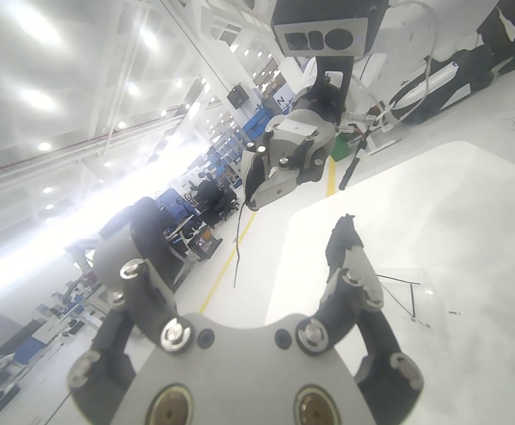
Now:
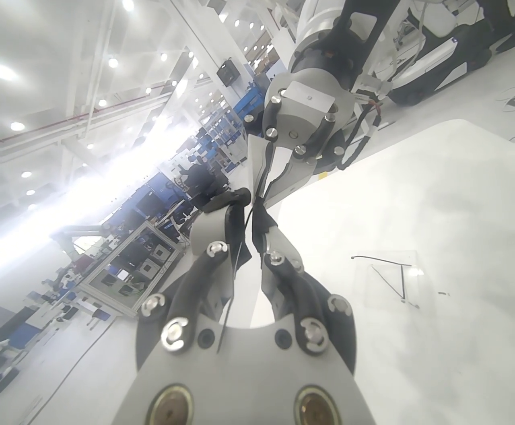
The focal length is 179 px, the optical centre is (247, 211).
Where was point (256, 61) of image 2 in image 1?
[263, 85]
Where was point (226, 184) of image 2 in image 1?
[234, 199]
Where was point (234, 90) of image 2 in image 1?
[243, 112]
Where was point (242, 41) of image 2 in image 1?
[251, 68]
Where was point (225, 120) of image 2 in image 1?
[235, 139]
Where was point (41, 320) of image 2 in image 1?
[47, 335]
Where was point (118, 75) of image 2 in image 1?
[137, 100]
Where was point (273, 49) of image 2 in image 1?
[280, 74]
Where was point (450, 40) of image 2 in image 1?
[451, 64]
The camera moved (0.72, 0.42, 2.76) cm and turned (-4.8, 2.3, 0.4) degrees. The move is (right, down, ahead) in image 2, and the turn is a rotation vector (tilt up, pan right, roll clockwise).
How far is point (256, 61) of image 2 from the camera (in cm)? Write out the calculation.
In image 1: (263, 85)
Lens distortion: small
Corrected for the turn = (263, 85) rotated by (4.8, -2.3, -0.4) degrees = (256, 61)
Shift in x = 256 − 256 = 0 px, too small to triangulate
Depth ≈ 926.4 cm
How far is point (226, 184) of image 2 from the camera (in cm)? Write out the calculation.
In image 1: (234, 199)
Lens distortion: small
Corrected for the turn = (234, 199) rotated by (4.8, -2.3, -0.4) degrees = (226, 184)
Shift in x = 226 − 226 = 0 px, too small to triangulate
Depth ≈ 489.4 cm
